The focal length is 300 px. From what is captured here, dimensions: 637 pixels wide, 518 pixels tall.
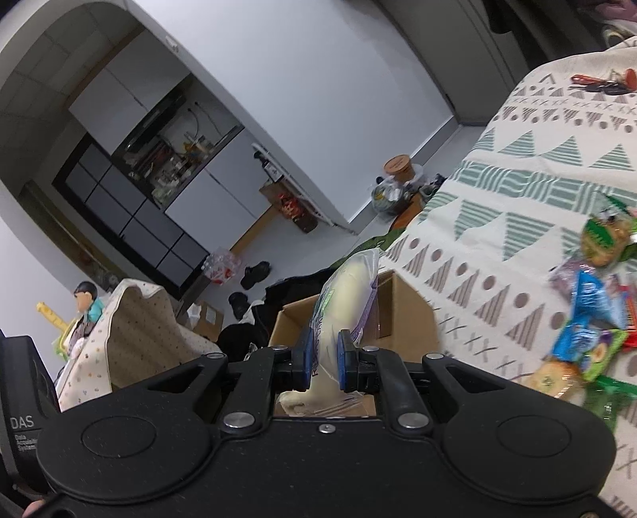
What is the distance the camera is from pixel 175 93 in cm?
200.3

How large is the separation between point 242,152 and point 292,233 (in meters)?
0.871

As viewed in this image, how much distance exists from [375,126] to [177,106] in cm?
195.9

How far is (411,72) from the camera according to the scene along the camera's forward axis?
4.185ft

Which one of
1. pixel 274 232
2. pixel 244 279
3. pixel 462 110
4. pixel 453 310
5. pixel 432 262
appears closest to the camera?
pixel 453 310

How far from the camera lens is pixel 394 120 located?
1330mm

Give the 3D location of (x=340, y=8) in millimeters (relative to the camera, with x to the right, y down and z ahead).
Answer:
(65, -1203, 1032)

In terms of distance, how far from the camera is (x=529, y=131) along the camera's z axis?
36.2 centimetres

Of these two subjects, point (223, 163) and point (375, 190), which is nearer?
point (375, 190)

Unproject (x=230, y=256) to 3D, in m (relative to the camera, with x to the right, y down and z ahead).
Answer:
(-0.732, -0.037, 2.190)

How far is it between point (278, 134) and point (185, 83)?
5.552 feet

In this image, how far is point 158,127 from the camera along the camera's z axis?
2.164 metres

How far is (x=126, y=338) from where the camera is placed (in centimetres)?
77.4

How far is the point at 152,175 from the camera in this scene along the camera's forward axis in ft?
7.653

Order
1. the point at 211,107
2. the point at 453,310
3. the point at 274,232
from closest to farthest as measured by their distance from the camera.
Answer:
the point at 453,310 < the point at 274,232 < the point at 211,107

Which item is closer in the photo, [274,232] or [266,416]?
[266,416]

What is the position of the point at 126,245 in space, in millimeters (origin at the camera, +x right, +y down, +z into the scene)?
(-2002, -160, 2484)

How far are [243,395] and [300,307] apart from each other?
0.864 feet

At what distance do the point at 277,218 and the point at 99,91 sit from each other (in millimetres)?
1977

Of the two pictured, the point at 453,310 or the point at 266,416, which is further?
the point at 453,310

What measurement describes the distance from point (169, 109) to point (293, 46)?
1.644 m

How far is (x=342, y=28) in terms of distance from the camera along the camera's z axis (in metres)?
1.078

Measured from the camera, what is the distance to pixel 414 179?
4.161ft
